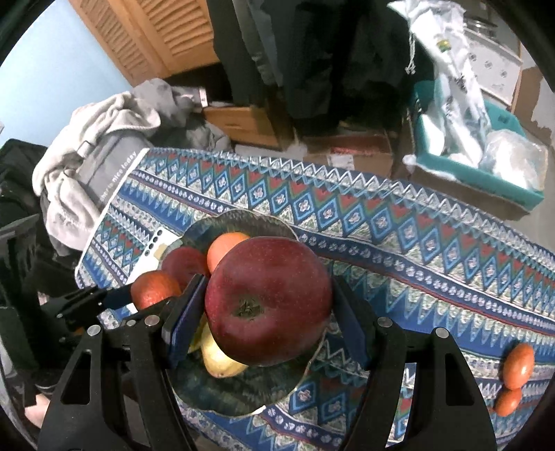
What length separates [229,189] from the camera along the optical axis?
13.03 inches

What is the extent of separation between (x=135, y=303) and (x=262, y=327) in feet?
0.422

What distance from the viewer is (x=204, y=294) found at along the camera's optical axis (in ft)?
0.331

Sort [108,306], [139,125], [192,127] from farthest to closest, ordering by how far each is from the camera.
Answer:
[192,127], [139,125], [108,306]

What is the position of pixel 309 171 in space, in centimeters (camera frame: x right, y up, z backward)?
(5.7, 7.3, -28.6)

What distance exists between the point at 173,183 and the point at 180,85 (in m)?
0.638

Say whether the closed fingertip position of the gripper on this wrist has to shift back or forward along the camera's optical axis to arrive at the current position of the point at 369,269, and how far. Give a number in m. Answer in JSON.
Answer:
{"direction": "forward", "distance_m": 0.076}

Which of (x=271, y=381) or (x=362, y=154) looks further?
(x=362, y=154)

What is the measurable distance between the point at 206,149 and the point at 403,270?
817 mm

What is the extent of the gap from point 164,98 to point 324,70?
551 millimetres

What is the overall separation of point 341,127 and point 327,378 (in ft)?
2.352

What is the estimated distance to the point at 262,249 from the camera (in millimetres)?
98

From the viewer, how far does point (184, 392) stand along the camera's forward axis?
0.660 ft

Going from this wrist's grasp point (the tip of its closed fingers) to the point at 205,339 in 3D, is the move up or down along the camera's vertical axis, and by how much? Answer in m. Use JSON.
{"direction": "down", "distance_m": 0.078}

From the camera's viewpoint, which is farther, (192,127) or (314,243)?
(192,127)

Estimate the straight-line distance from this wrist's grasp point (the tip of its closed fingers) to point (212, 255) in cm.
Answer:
12.8

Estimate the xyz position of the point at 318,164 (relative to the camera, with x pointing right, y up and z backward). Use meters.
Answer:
(0.070, 0.084, -0.286)

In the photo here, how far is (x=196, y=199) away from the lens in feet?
1.161

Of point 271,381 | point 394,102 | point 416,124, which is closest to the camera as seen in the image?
point 271,381

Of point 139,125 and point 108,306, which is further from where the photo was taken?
point 139,125

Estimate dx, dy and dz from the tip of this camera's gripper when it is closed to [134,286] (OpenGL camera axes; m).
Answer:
(-0.115, -0.016, -0.022)

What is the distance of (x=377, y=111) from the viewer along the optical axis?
0.467 metres

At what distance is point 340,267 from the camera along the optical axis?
22.0 cm

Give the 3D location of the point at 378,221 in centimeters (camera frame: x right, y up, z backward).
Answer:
(12.5, 0.3, -22.1)

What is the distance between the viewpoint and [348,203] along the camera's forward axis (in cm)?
25.6

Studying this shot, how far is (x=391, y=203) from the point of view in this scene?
223 millimetres

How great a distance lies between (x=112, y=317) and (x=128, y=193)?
10.72 inches
